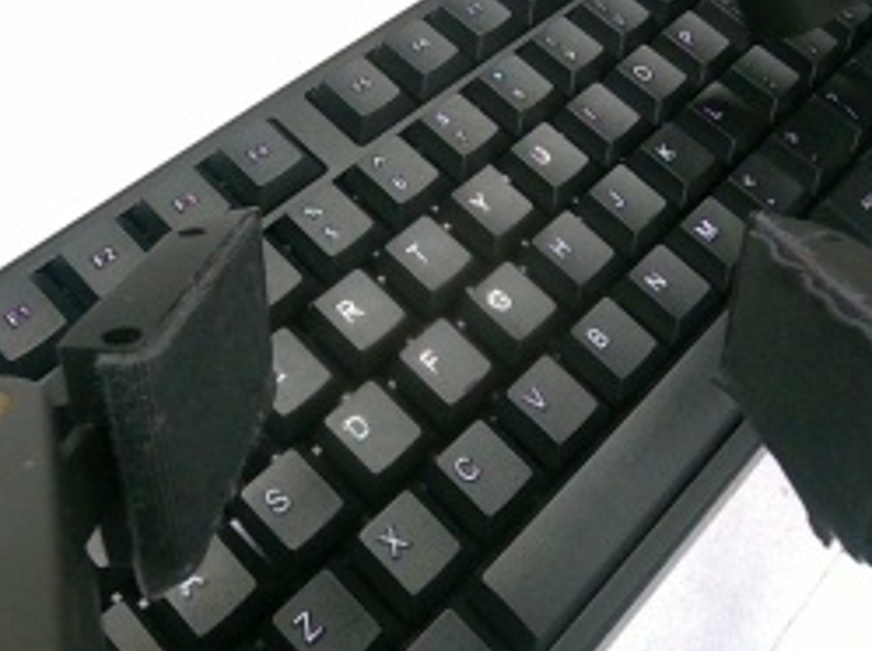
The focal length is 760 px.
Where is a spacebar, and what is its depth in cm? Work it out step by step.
Pixel: (544, 575)
Opposite edges: (589, 458), (653, 517)
Size in pixels = sqrt((653 - 589)^2 + (517 - 458)^2) = 87 px
True size: about 1.6 cm
Distance from the camera = focal length * true size / size in pixels = 760 * 1.6 / 87 = 14.0 cm
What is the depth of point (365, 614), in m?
0.12
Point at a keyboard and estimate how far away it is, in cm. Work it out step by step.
Pixel: (506, 169)
Opposite edges: (303, 78), (635, 592)
Size in pixels = sqrt((635 - 303)^2 + (592 - 78)^2) = 612 px
True size: about 13.0 cm
Distance from the camera = focal length * true size / size in pixels = 760 * 13.0 / 612 = 16.1 cm
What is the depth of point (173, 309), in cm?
8.3
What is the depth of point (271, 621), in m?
0.12
